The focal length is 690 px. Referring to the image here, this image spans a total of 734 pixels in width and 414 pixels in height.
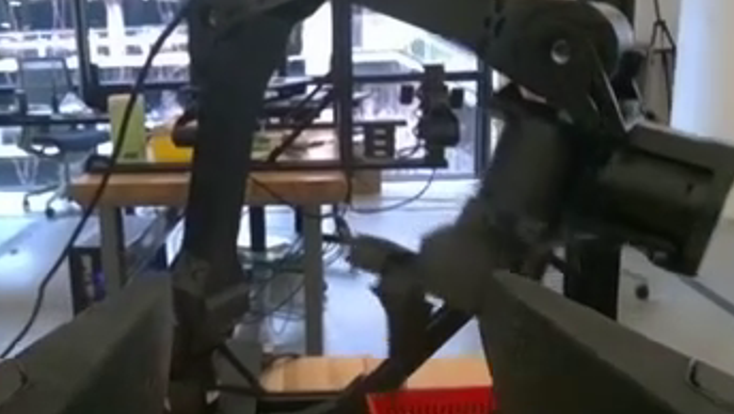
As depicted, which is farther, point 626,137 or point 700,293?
point 700,293

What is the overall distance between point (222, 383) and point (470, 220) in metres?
0.35

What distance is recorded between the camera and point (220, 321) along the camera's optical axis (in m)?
0.61

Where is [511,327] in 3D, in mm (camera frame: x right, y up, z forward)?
(19, -16, 98)

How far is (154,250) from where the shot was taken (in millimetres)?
2459

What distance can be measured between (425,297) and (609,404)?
1.194 ft

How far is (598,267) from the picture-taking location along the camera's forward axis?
62.3 centimetres

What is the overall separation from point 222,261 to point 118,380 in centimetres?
53.5

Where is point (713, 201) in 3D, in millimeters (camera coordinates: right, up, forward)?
(182, 3, 393)

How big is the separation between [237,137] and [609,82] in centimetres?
28.3

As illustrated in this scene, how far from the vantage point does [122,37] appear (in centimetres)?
419.3

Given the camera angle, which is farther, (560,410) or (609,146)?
(609,146)

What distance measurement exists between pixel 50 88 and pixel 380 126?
2.87 metres

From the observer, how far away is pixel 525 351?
9.4 centimetres

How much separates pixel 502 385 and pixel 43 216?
4.84m

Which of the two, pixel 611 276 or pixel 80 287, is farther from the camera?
pixel 80 287

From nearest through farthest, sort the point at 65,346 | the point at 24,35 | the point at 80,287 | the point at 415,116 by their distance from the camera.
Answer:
the point at 65,346 < the point at 415,116 < the point at 80,287 < the point at 24,35

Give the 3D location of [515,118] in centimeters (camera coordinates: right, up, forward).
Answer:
(8.8, 5.4, 43.3)

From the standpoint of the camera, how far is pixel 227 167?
563 mm

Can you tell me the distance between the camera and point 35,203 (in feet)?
14.25

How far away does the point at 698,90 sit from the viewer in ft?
13.18

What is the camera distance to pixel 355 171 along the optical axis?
2234mm

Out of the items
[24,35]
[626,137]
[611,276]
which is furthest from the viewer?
[24,35]
